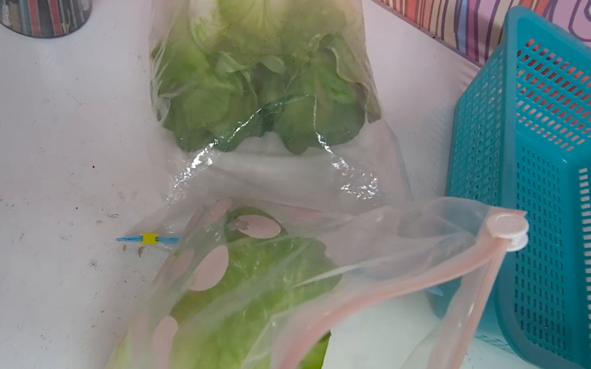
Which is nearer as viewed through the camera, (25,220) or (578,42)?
(25,220)

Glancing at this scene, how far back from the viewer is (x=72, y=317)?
0.724 feet

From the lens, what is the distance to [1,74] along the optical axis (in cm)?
26.5

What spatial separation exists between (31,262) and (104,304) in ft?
0.194

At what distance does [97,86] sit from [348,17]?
0.742ft

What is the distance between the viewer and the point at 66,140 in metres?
0.265

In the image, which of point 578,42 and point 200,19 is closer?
point 200,19

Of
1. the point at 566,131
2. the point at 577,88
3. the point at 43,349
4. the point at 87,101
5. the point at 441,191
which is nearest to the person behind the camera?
the point at 43,349

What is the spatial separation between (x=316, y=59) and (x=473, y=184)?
201 millimetres

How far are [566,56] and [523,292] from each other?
10.06 inches

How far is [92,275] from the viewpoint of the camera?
23.6cm

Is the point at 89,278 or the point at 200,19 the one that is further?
the point at 200,19

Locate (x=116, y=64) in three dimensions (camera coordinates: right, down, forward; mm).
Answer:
(-167, -104, 308)

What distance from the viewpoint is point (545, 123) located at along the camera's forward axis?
1.579 ft

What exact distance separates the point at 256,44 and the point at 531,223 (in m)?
0.396

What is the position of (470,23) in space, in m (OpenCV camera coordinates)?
(0.246, -0.212, 0.525)

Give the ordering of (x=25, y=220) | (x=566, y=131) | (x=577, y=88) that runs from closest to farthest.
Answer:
(x=25, y=220), (x=577, y=88), (x=566, y=131)

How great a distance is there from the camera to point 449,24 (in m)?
0.533

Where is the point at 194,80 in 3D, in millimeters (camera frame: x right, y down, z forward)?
(-75, -70, 248)

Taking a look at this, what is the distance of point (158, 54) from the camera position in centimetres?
27.8

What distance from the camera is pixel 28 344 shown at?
205 mm

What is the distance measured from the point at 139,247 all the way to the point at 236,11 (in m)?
0.192

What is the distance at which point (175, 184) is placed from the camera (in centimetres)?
28.7
